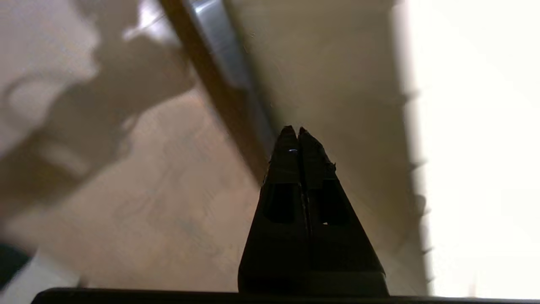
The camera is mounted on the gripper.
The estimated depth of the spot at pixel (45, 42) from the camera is 14.2 inches.
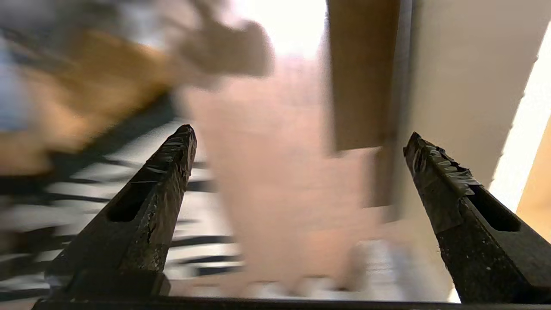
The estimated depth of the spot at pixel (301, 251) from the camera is 32.9 inches.
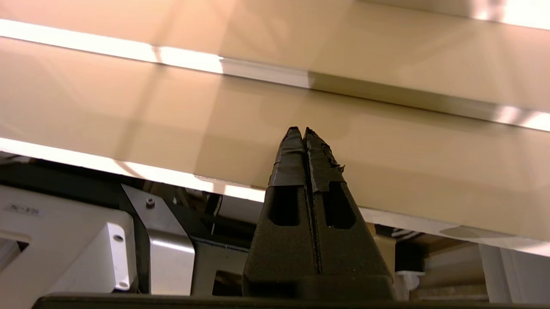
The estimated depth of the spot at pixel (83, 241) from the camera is 10.9 inches.
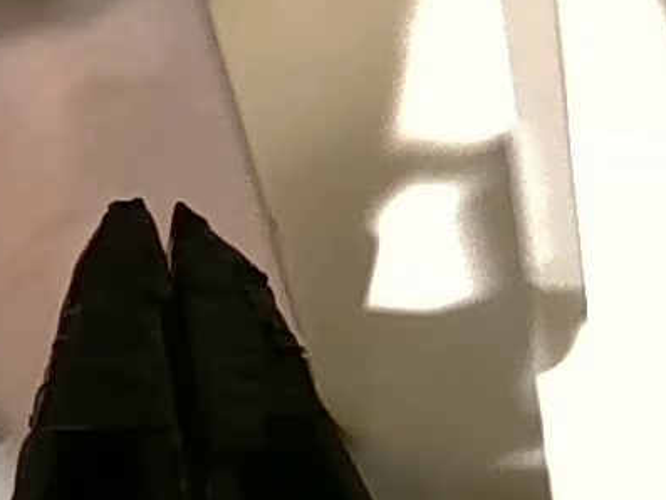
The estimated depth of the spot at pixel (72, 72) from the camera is 20.4 inches.
